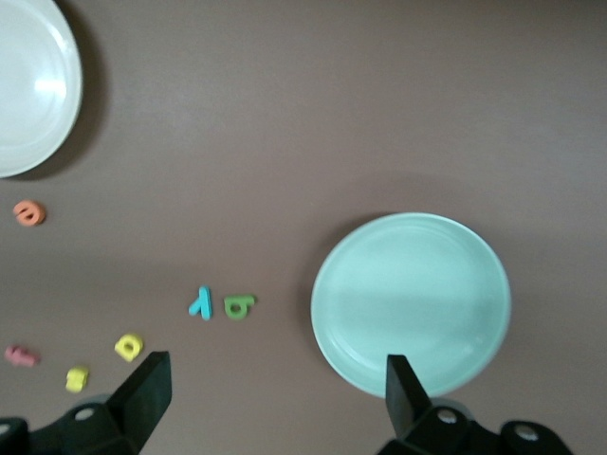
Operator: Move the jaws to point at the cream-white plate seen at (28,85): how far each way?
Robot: 25.8 centimetres to the left / 17.6 centimetres up
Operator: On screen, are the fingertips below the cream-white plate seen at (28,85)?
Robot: Yes
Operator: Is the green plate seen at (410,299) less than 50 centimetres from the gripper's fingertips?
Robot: Yes
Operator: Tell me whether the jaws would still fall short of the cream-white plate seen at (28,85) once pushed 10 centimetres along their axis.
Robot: Yes
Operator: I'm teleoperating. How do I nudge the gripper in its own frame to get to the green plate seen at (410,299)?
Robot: 12.3 centimetres to the right / 4.0 centimetres down / 22.0 centimetres forward
